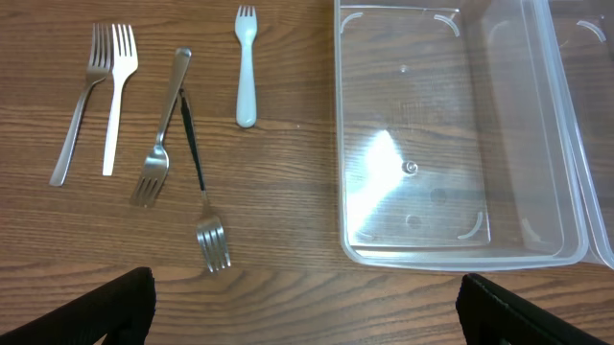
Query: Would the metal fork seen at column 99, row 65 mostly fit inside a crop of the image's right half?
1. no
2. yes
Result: 1. no
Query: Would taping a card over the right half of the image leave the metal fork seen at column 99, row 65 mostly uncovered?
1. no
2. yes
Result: 2. yes
